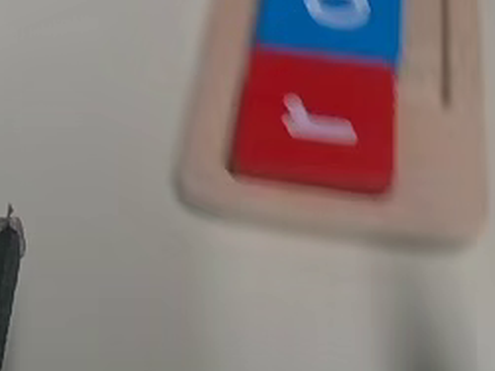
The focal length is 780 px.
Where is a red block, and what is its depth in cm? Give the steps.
Position in the image: (314, 125)
Opposite edges: (240, 110), (394, 132)
Apparent span = √((394 - 240)² + (132 - 110)²) = 156 px
Real span ≈ 3.0 cm
Depth = focal length × real span / apparent span = 780 × 3.0 / 156 = 15.0 cm
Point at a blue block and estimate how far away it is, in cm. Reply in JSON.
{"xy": [328, 2], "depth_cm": 16.4}
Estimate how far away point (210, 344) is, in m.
0.133
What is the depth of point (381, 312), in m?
0.137
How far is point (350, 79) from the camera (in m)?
0.153
